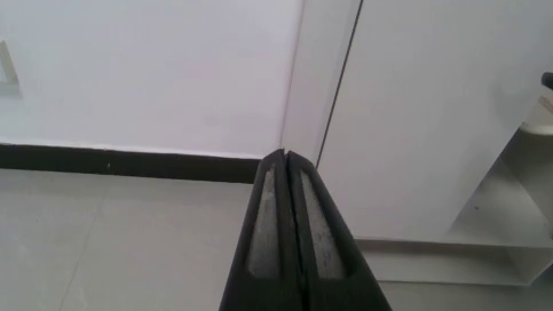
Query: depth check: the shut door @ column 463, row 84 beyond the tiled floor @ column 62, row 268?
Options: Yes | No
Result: No
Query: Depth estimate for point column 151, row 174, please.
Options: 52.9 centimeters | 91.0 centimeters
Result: 91.0 centimeters
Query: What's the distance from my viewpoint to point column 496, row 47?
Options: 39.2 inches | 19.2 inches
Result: 19.2 inches
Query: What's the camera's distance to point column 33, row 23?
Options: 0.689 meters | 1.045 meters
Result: 0.689 meters
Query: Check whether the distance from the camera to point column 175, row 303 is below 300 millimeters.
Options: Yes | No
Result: No
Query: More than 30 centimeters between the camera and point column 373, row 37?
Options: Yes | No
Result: Yes
